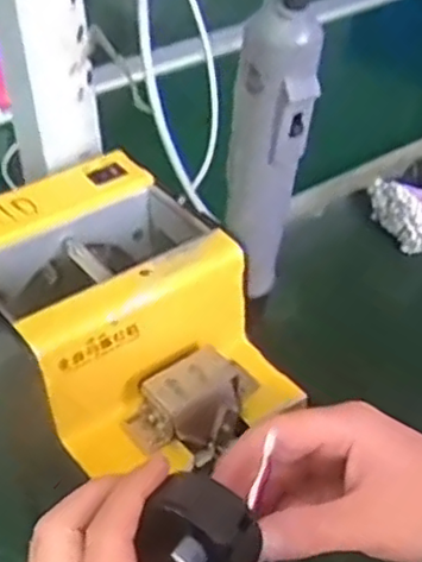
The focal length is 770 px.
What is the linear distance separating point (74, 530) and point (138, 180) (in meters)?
0.223

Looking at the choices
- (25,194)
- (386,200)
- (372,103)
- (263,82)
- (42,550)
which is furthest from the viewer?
(372,103)

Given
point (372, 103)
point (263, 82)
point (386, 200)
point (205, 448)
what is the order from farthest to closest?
point (372, 103)
point (386, 200)
point (205, 448)
point (263, 82)

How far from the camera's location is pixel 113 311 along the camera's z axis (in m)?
0.369

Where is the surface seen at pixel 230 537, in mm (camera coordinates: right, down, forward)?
(8, 104, 304)

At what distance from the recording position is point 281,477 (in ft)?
1.229

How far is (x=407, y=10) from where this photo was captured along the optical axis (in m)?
1.116

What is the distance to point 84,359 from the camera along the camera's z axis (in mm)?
372

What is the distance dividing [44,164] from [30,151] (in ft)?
0.044

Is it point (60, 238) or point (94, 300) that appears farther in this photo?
point (60, 238)

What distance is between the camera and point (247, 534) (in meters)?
0.304

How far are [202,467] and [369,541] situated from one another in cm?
9.7

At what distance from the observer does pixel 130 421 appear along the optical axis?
396 mm

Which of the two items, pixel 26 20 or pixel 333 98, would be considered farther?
pixel 333 98

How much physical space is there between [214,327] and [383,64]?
1002 millimetres

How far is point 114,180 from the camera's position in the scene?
45.6cm

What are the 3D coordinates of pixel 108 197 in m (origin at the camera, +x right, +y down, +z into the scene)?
(-0.057, -0.046, 0.446)

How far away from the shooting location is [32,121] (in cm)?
47.5

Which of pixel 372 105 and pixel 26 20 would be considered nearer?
pixel 26 20

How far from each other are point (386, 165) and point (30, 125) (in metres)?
0.370

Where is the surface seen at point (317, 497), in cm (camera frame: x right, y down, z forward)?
(5.4, 10.9, 37.7)

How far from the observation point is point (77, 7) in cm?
44.7

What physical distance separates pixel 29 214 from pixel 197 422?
146mm
